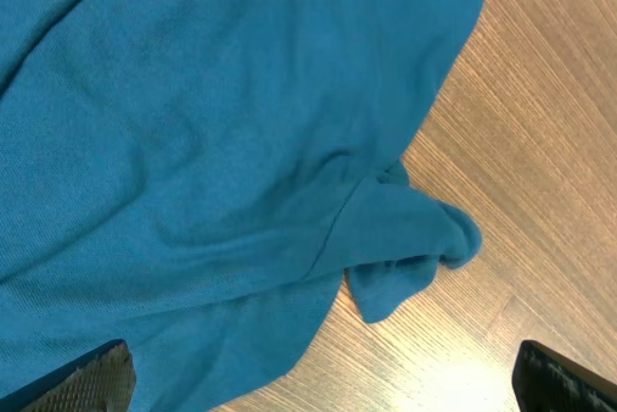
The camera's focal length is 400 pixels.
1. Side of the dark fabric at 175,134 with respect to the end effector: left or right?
left
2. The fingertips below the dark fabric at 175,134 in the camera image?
yes
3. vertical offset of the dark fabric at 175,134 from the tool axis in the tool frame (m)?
up 0.022
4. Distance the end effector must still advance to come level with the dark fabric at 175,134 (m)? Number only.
0.134
